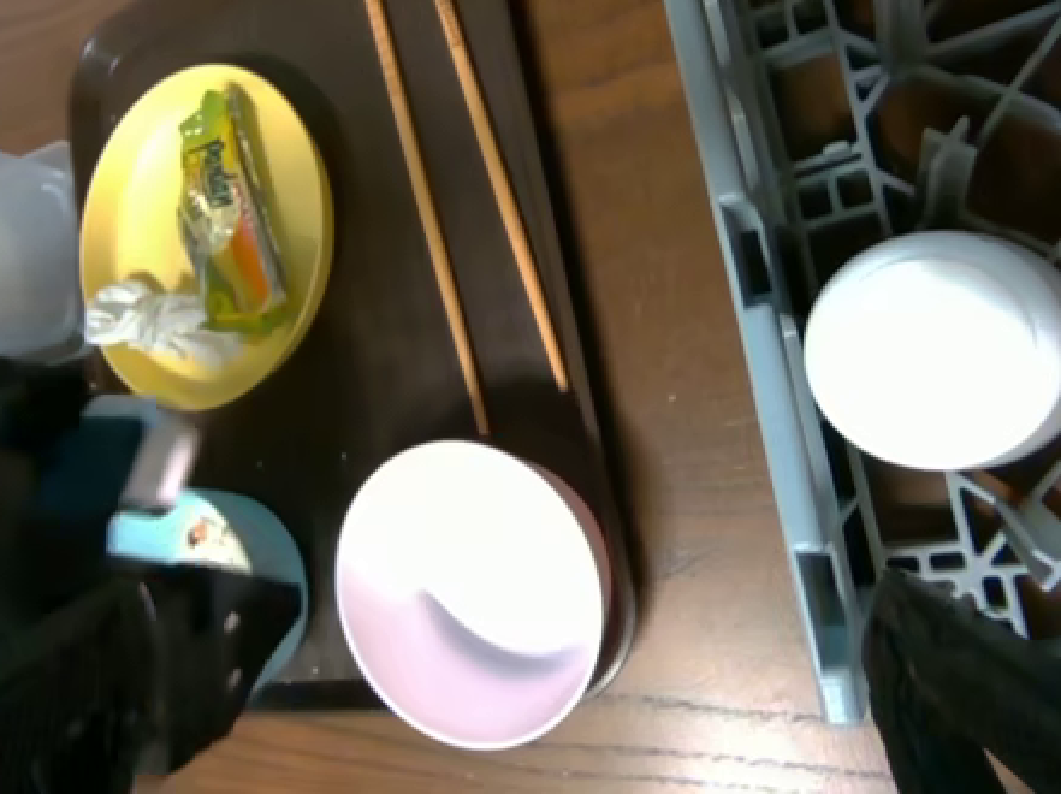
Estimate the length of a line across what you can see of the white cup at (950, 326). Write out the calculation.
Real size ≈ 6.0 cm
Edges: (950, 232), (950, 472)
Apparent size = 472 - 232 = 240 px
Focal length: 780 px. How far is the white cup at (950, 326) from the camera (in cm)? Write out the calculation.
Distance from the camera = focal length · real size / apparent size = 780 · 6.0 / 240 = 19.5 cm
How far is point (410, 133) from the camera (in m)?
0.370
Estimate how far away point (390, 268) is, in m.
0.378
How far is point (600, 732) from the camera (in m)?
0.325
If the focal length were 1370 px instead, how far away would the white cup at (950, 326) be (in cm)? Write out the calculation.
Distance from the camera = focal length · real size / apparent size = 1370 · 6.0 / 240 = 34.2 cm
